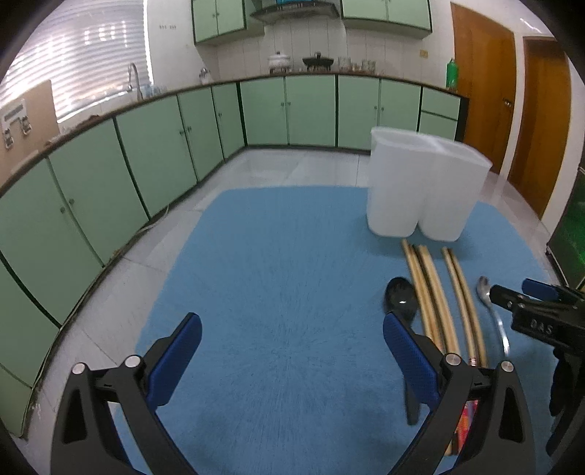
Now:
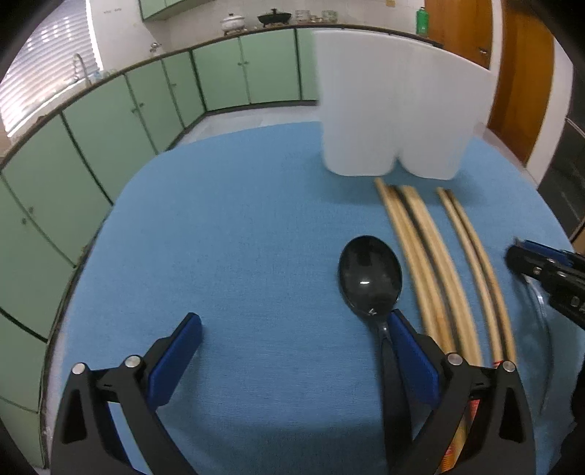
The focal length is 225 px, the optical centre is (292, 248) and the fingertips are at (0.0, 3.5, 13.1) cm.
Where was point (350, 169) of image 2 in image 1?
[386, 231]
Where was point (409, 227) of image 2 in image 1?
[420, 272]
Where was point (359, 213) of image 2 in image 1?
[388, 262]
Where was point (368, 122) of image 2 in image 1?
[401, 201]
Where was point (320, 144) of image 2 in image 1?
[365, 208]
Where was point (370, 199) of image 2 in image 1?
[397, 253]
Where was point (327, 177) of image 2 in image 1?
[369, 235]
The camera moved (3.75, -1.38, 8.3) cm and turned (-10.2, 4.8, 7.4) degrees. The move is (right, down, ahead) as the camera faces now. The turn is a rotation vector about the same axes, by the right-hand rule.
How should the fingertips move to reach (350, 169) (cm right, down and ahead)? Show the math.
Same point in image 1: (386, 231)
Lens distortion: too large to triangulate
Depth by eye ≈ 17.1 cm
Right of the camera ≈ 4.7 cm
Down from the camera ≈ -6.5 cm
From the fingertips = (right, down, depth) - fingertips = (4.7, -6.5, 17.1) - (0.0, 3.5, 13.1) = (4.7, -10.0, 4.0) cm
Is that point where the fingertips would close? no
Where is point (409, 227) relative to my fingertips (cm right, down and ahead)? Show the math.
Same point in image 1: (420, 272)
Lens distortion: too large to triangulate
Depth by eye ≈ 13.6 cm
Right of the camera ≈ 7.8 cm
Down from the camera ≈ -1.4 cm
From the fingertips = (right, down, depth) - fingertips = (7.8, -1.4, 13.6) - (0.0, 3.5, 13.1) = (7.8, -4.9, 0.5) cm
Is that point where the fingertips would close? no
